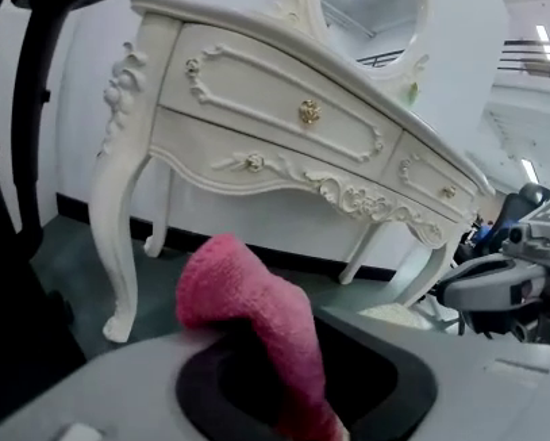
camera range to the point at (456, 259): 38.4 inches
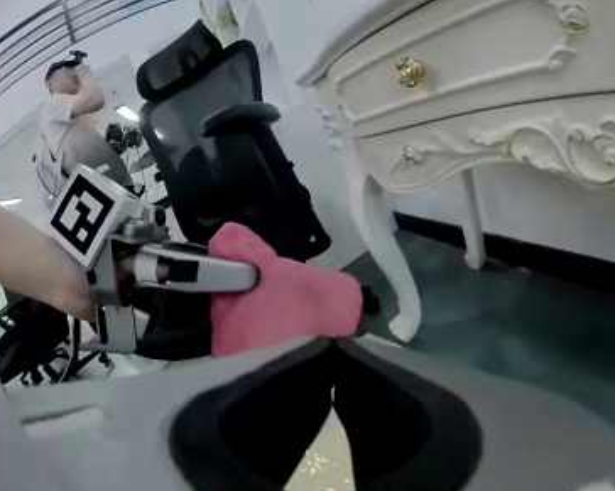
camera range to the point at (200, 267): 8.3 inches
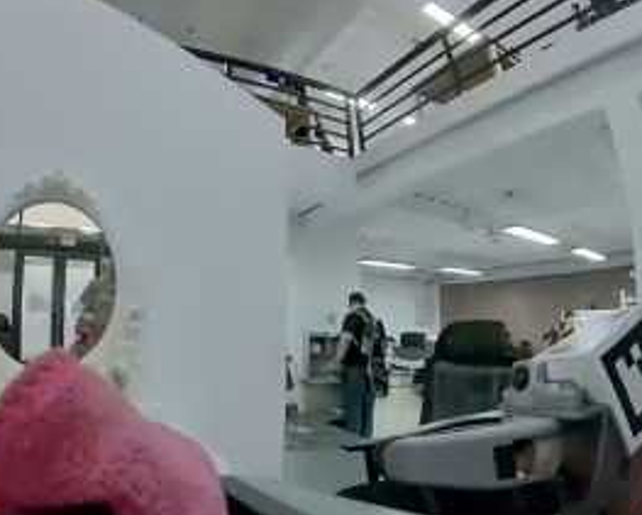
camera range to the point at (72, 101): 43.9 inches
